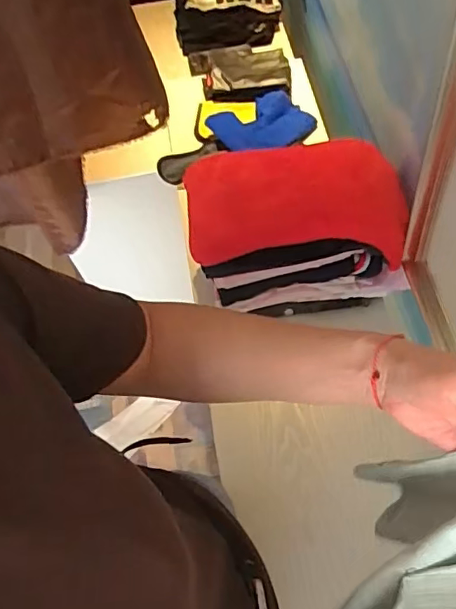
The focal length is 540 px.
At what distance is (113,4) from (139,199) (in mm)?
440

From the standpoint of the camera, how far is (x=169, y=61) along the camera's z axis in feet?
3.982

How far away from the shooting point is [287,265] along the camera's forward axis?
28.82 inches

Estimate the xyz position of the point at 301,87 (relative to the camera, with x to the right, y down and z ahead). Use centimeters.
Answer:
(14.8, -40.7, 108.0)

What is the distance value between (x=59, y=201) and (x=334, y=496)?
54.1 centimetres

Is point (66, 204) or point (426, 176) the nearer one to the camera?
point (426, 176)

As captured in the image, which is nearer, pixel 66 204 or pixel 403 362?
pixel 403 362

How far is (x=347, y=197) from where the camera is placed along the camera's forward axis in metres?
0.695

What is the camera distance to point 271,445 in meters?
0.720

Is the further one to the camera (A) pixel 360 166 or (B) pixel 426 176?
(A) pixel 360 166

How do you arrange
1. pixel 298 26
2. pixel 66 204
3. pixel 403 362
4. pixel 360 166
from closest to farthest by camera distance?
pixel 403 362, pixel 360 166, pixel 66 204, pixel 298 26

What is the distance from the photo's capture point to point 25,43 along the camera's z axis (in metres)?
0.570

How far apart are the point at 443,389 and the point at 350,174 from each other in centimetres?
47.7

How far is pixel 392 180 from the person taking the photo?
0.702 m

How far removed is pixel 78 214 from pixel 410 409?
25.18 inches

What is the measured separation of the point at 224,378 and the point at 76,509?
19.9cm

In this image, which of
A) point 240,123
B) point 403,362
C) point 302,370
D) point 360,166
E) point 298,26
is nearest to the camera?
point 403,362

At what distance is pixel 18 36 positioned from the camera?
1.845 feet

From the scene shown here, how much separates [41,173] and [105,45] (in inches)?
6.97

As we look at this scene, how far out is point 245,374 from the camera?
0.417 metres

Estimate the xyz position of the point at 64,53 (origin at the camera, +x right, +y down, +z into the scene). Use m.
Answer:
(-0.154, -0.241, 0.597)

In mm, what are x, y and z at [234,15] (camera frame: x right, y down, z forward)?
(24, -550, 1135)

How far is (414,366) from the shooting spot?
0.323 m
